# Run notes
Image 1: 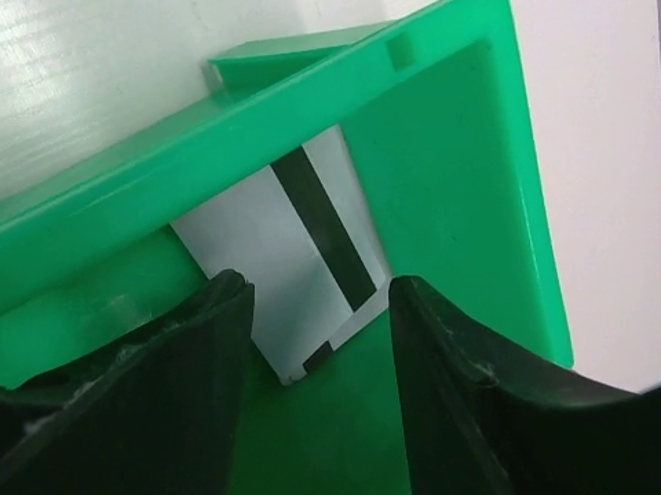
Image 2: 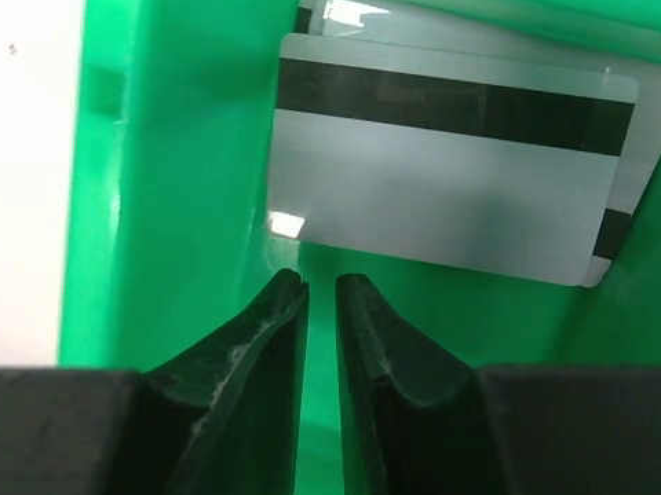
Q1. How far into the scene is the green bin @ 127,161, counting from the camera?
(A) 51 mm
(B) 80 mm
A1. (B)

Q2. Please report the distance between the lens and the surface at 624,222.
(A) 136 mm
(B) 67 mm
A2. (A)

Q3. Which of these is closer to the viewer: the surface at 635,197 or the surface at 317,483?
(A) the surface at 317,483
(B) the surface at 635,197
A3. (B)

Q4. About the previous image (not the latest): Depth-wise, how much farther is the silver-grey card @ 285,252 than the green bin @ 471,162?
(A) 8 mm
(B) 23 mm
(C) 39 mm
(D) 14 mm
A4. (C)

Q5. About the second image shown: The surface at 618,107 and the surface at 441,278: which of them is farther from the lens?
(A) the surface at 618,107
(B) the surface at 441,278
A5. (B)

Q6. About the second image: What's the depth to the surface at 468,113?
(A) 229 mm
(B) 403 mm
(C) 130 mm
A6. (C)

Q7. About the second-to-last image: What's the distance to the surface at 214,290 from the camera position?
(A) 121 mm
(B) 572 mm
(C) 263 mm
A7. (A)

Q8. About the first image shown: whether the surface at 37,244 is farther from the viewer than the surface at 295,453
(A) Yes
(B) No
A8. (B)

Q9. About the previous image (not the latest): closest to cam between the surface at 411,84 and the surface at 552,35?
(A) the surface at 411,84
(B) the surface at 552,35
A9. (A)

